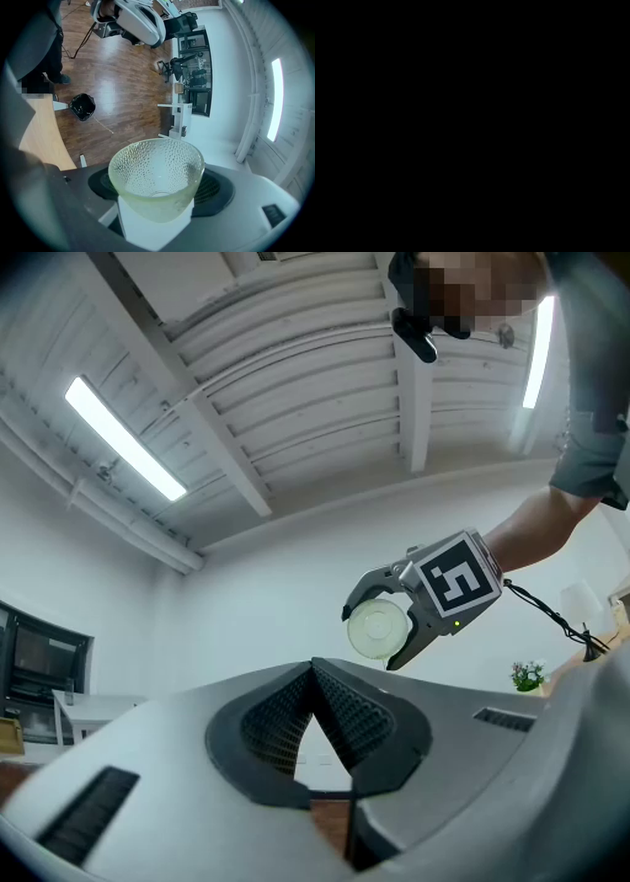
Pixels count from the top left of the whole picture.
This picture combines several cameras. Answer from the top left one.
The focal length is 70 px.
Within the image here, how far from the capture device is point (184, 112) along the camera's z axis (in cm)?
154.1

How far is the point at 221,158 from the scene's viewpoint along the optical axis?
1.326 metres

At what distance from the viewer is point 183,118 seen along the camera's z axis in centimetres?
157.0

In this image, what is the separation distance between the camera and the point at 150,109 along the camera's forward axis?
171.4cm

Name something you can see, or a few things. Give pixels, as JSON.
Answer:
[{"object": "glass cup", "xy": [156, 172]}]

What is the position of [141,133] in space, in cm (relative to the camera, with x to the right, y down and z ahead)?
(-34.5, 20.4, 159.5)

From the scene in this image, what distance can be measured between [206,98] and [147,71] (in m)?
1.932

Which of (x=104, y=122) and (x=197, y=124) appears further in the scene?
(x=197, y=124)

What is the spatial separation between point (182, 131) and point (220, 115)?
1.361 metres

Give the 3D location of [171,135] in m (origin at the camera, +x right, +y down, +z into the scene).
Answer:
(0.478, 0.382, 2.466)

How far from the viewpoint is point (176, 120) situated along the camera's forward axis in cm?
271.9

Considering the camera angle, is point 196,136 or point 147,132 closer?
point 147,132

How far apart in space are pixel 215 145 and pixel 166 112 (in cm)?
178.3

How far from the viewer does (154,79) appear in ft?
5.473

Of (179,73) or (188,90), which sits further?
(188,90)

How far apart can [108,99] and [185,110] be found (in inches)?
59.94

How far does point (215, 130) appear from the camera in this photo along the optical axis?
1.920 m

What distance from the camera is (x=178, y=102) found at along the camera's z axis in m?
2.785
